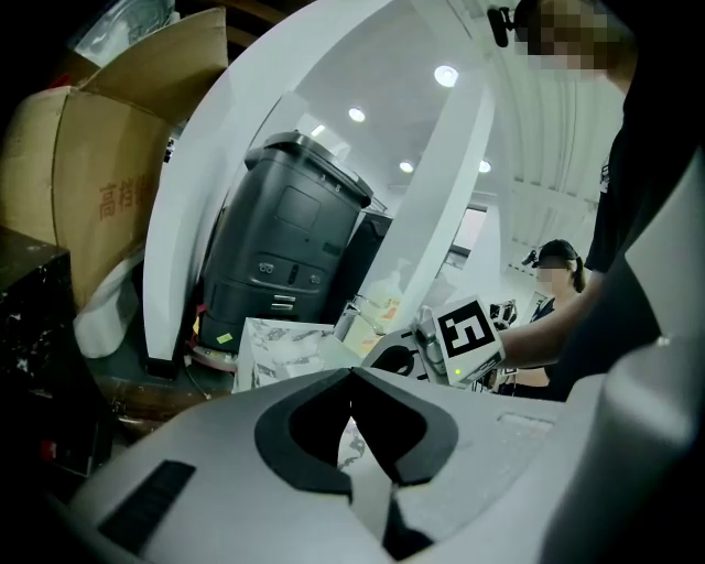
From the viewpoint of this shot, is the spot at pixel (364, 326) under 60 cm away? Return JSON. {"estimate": true}
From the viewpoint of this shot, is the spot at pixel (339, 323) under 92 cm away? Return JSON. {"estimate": true}
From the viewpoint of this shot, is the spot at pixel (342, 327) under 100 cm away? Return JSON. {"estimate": true}
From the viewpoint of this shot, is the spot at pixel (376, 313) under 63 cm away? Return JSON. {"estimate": true}
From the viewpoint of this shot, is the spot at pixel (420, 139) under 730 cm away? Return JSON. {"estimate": true}
